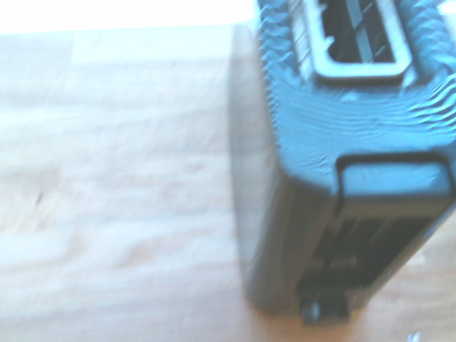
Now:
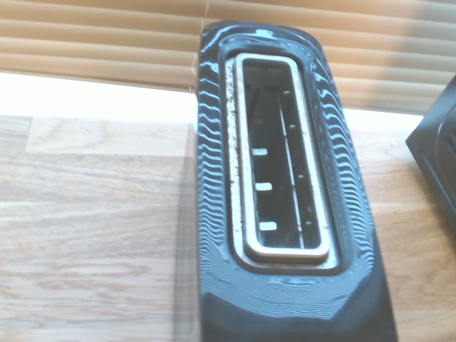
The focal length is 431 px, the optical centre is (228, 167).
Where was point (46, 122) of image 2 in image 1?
[86, 37]
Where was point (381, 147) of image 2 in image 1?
hidden
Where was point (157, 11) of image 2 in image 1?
out of view
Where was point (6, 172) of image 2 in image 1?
[54, 87]
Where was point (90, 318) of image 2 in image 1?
[152, 214]
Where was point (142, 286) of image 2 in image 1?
[200, 182]
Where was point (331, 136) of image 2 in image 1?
out of view
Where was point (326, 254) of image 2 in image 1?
[402, 74]
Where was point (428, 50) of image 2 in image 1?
out of view
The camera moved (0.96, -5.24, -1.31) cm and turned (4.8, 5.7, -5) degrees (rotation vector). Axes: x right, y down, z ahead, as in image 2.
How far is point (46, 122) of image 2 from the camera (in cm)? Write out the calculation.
Match in image 1: (86, 37)
Lens distortion: small
Without the rotation = (86, 37) rotated by (-4.8, -5.7, 5) degrees = (51, 58)
Disparity in y = 58 - 122 = -64 px
Pixels from centre = 58 - 167 = -109 px
Depth = (focal length * move down - pixels from centre * move ahead) / disparity = (431 * (-5.24) - (-109) * (-1.31)) / (-64) = (-2258.44 - 142.79) / (-64) = -2401.23 / (-64) = 37.5 cm
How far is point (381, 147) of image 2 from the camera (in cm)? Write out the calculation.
Match in image 1: hidden, so can't triangulate
Depth by eye ~ 43.4 cm
